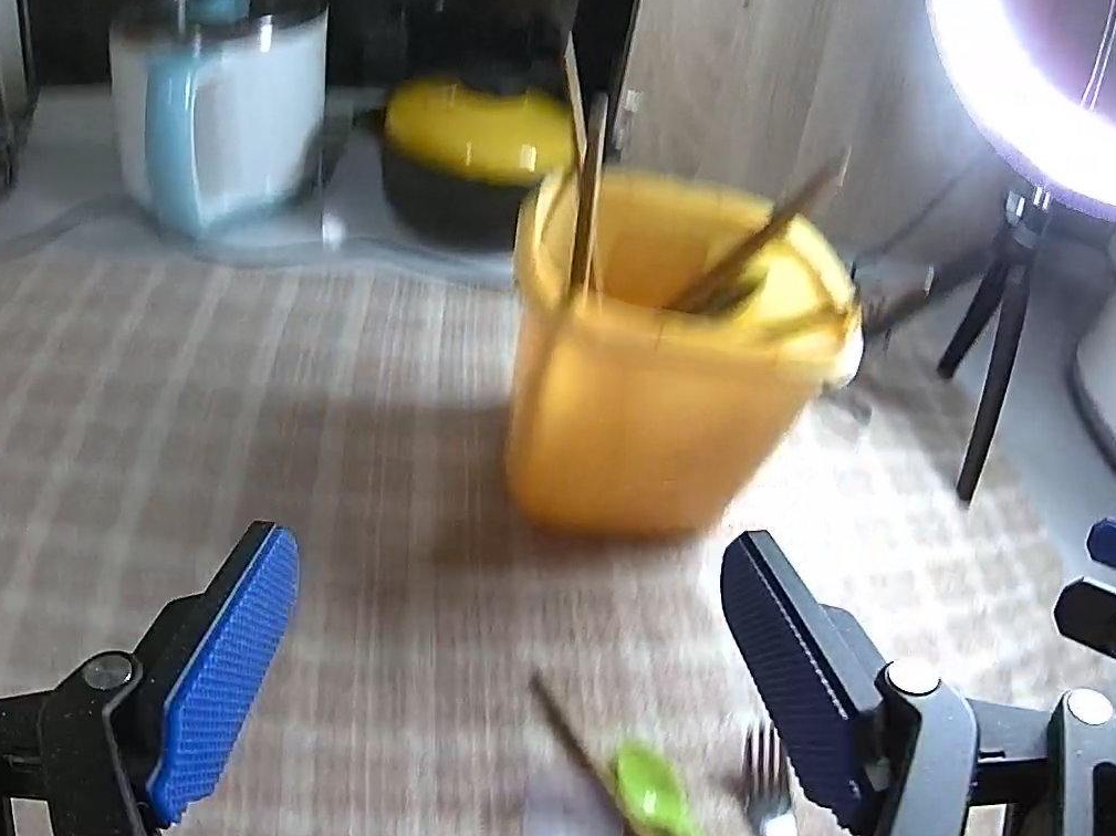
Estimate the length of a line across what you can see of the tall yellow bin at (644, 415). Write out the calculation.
Physical span ≈ 17.3 cm
Opposite edges: (676, 534), (691, 182)
Span in pixels = √((691 − 676)² + (534 − 182)²) = 352 px
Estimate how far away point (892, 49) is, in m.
0.490
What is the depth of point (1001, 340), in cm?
34.6
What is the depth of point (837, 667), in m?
0.071
